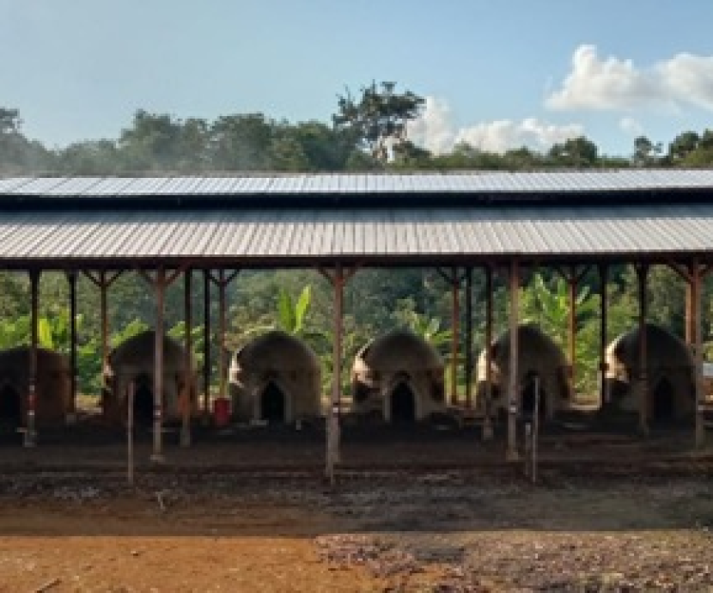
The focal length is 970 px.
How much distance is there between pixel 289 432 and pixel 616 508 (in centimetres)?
879

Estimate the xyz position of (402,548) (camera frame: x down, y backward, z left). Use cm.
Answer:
(376, -1451, -69)

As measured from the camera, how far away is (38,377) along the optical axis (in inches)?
971

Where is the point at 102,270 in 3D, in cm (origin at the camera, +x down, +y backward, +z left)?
(-61, -2281, 596)

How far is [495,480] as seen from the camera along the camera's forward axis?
61.1 ft

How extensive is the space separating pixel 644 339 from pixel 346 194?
801cm

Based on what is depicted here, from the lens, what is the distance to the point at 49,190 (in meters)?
23.8

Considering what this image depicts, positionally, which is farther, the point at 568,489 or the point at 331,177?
the point at 331,177

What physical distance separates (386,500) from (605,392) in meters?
10.7

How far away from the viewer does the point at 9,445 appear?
21953 millimetres

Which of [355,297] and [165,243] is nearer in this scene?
[165,243]

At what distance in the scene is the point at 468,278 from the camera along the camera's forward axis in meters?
27.2

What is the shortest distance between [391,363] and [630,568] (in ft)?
37.6

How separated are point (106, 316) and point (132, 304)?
2202 centimetres

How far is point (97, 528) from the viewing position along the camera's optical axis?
52.0 ft

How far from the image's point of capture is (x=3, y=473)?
19203 mm

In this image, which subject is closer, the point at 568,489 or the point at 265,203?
the point at 568,489

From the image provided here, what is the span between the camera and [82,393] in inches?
1318

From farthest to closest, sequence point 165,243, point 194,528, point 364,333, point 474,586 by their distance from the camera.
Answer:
point 364,333, point 165,243, point 194,528, point 474,586

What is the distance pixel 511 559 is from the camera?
1388cm

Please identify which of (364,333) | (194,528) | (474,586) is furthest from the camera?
(364,333)

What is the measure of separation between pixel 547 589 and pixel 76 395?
20.6 m

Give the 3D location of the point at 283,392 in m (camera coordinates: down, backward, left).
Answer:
(2.38, -24.12, 1.80)
